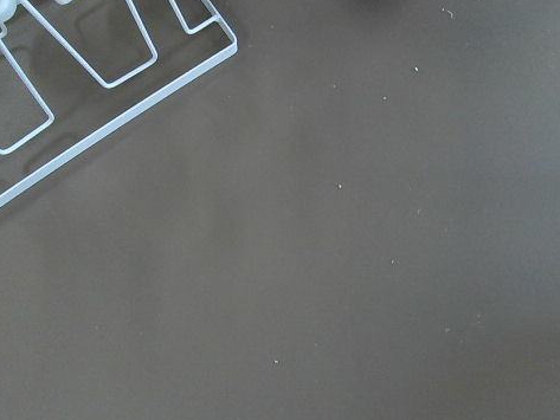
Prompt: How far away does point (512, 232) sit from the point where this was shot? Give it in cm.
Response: ~40.3 centimeters

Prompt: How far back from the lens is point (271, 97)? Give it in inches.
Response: ~16.3 inches

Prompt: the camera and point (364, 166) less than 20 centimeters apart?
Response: Nope

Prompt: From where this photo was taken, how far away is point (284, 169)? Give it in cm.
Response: ~40.4 centimeters

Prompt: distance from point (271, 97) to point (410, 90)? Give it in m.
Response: ~0.106 meters

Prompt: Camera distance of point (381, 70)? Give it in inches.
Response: ~16.6 inches

